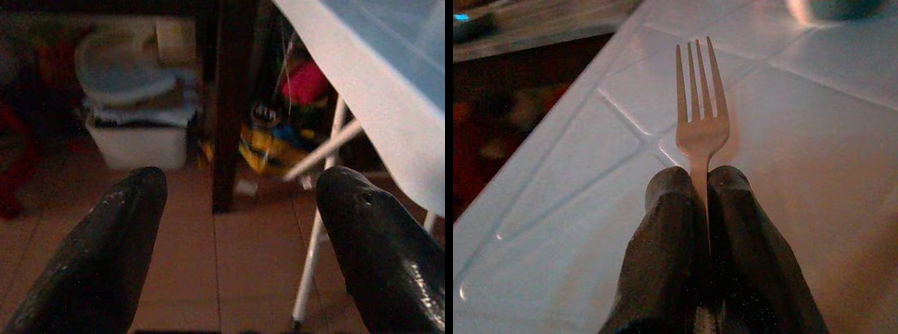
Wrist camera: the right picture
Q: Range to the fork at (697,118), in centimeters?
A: 12.4 cm
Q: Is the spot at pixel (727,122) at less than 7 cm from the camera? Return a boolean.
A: False
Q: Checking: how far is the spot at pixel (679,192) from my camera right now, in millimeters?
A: 76 mm
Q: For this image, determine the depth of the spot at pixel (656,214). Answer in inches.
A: 2.7 in
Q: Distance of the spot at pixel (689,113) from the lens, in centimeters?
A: 13.7 cm
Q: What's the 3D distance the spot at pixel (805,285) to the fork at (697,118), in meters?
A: 0.081 m
